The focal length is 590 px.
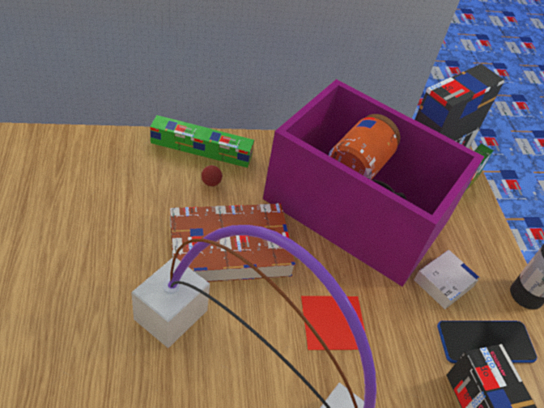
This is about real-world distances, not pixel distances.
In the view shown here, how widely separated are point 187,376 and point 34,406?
0.685 ft

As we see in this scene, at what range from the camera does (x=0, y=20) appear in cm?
127.6

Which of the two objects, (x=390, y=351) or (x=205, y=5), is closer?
(x=390, y=351)

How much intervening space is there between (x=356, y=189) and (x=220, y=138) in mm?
318

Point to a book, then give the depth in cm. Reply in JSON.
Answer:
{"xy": [249, 247], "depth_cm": 97.6}

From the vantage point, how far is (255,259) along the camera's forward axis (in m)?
0.961

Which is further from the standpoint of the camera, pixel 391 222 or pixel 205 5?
pixel 205 5

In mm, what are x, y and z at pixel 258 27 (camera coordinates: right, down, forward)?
(-31, -410, 1357)

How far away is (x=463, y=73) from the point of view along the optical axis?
1089 millimetres

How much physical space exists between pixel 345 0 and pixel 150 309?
0.859 meters

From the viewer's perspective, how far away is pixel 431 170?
1.066 meters

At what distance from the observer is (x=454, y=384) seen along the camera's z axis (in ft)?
2.901

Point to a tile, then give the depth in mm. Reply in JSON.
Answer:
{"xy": [329, 323], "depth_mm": 937}

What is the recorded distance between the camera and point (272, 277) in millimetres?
982

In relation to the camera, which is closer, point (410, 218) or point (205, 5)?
point (410, 218)

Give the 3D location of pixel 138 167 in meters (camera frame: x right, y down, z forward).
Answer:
(-0.254, -0.068, 1.108)

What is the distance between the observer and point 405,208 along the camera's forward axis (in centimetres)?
89.7

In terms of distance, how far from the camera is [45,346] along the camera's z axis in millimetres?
850

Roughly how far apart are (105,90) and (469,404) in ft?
3.542

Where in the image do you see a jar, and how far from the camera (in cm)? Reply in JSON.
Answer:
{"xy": [367, 145], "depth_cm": 98.0}
